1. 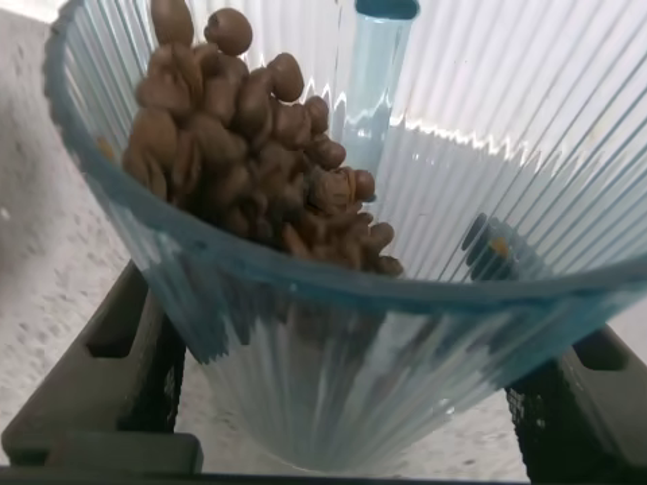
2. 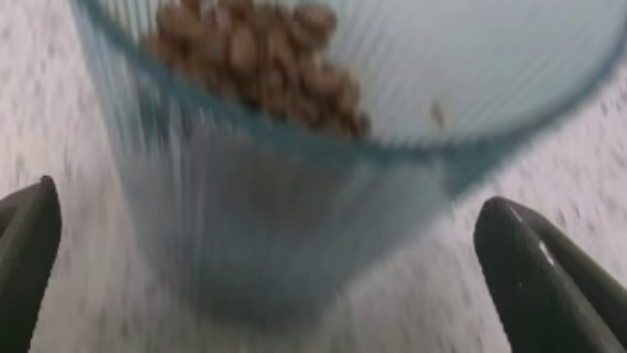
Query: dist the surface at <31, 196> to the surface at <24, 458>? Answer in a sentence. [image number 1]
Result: Measured in 3D, the distance from the surface at <31, 196> to the surface at <24, 458> is 16.1 cm.
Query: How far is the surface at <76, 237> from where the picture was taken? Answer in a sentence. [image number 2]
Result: Judging by eye, the surface at <76, 237> is 16.3 cm from the camera.
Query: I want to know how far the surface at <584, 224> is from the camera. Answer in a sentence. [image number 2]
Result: The camera depth at the surface at <584, 224> is 20.8 cm.
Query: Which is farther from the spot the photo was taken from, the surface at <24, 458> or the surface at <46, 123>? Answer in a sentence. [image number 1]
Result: Between the surface at <46, 123> and the surface at <24, 458>, the one that lies farther from the camera is the surface at <46, 123>.
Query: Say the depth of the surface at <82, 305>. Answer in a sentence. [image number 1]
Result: Relative to the camera, the surface at <82, 305> sits at a depth of 17.5 cm.
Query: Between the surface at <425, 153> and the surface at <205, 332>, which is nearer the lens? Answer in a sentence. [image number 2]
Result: Between the surface at <205, 332> and the surface at <425, 153>, the one that comes first in depth is the surface at <425, 153>.
